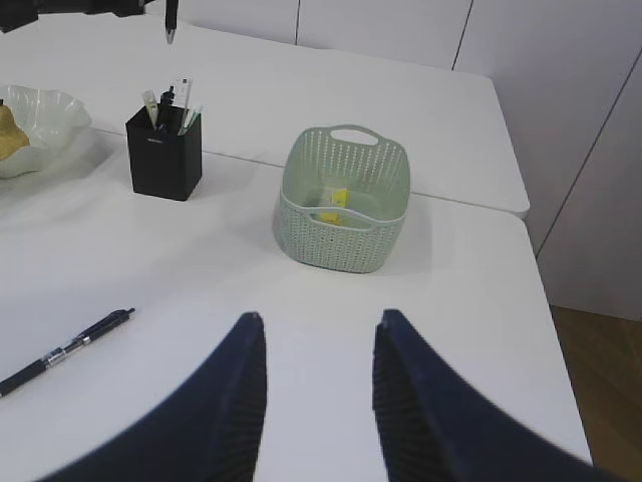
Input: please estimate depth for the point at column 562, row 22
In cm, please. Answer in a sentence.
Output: The distance between the lens and the point at column 562, row 22 is 111 centimeters.
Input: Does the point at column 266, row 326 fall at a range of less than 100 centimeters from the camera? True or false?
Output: true
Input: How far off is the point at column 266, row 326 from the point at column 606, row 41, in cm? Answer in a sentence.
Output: Going straight from the point at column 606, row 41 to the point at column 266, row 326 covers 105 centimeters.
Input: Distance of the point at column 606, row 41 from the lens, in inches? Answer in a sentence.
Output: In this image, the depth of the point at column 606, row 41 is roughly 44 inches.
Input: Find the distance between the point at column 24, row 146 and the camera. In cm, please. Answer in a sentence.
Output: From the viewpoint of this photo, the point at column 24, row 146 is 67 centimeters away.
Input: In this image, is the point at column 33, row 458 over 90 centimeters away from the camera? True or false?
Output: false
